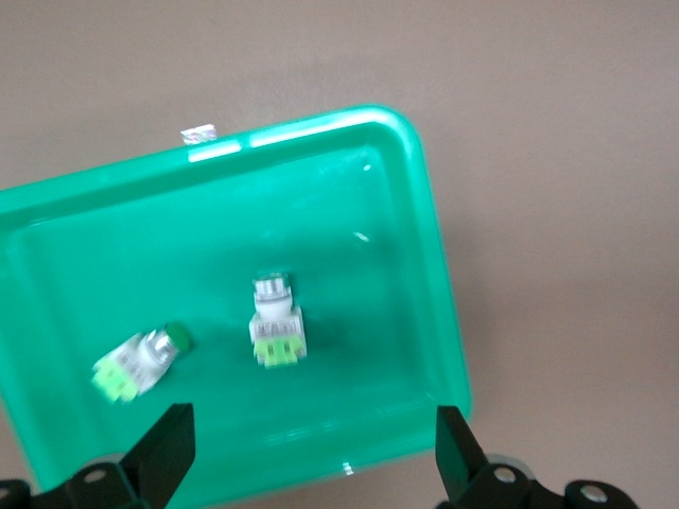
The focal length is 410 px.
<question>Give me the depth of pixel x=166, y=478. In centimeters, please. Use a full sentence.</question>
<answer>Measured from the camera, pixel x=166, y=478 is 12.6 cm away.</answer>
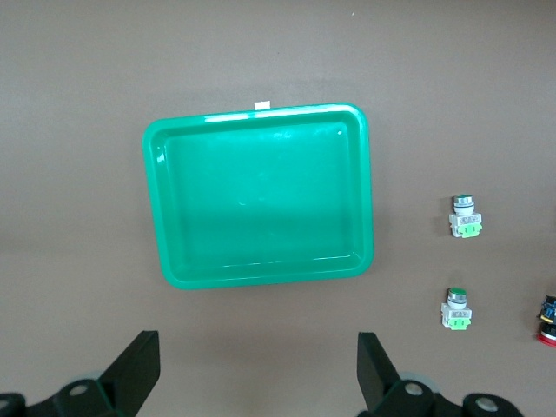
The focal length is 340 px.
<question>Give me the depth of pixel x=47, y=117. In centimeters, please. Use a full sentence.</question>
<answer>Measured from the camera, pixel x=47, y=117 is 51.9 cm away.</answer>
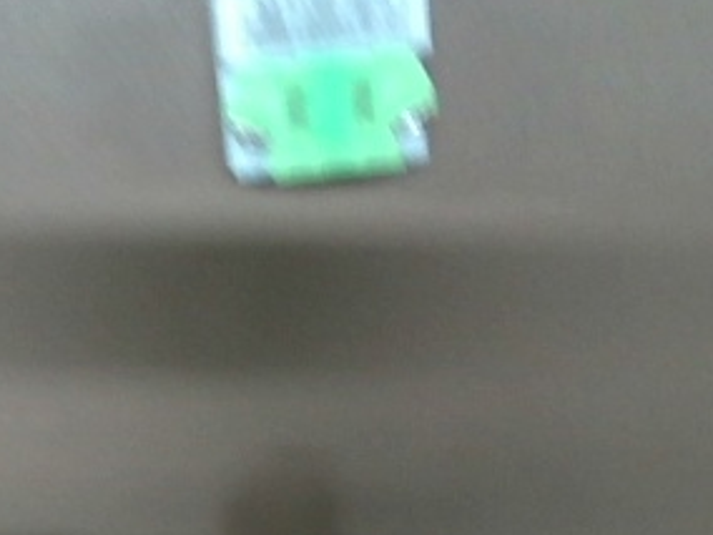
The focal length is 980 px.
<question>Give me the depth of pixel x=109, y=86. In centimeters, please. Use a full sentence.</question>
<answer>Measured from the camera, pixel x=109, y=86 is 19.2 cm away.</answer>
